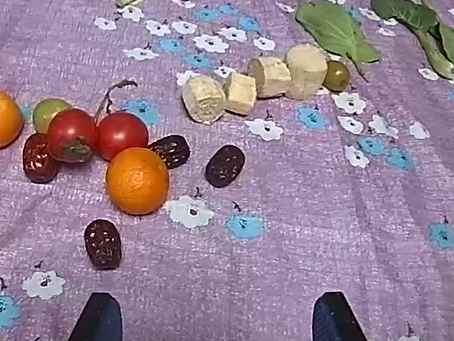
the tangerine near 138,179 width (real) (millimeters): 33
the tomato near 74,133 z distance from camera (millimeters): 249
